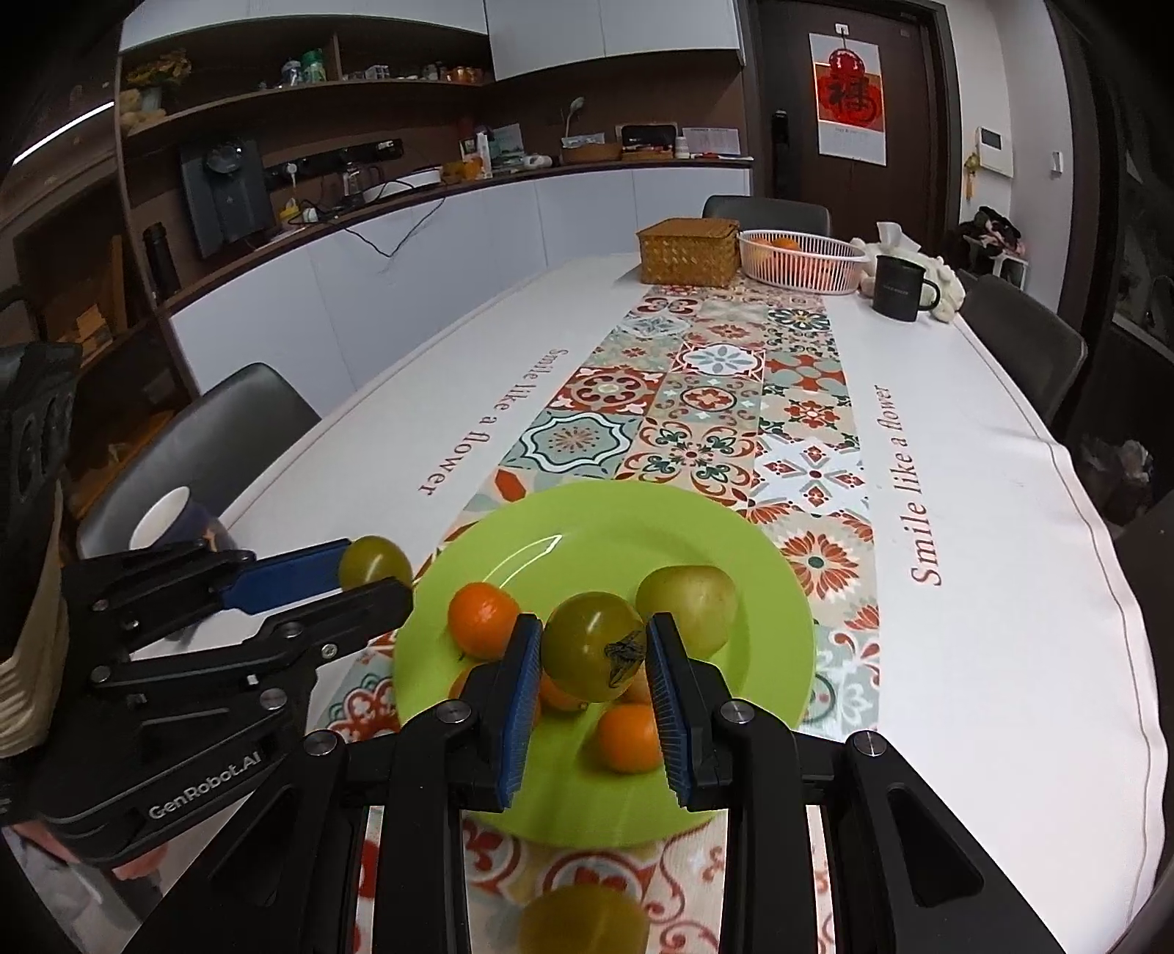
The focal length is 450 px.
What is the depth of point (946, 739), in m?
0.158
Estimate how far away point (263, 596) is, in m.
0.128
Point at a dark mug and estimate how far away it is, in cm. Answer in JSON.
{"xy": [899, 279], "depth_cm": 53.1}
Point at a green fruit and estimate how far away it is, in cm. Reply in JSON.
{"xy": [698, 597], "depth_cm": 19.4}
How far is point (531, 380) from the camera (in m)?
0.480
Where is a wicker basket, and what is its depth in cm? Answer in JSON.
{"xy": [679, 249], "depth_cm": 67.0}
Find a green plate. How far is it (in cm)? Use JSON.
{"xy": [564, 541], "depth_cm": 28.3}
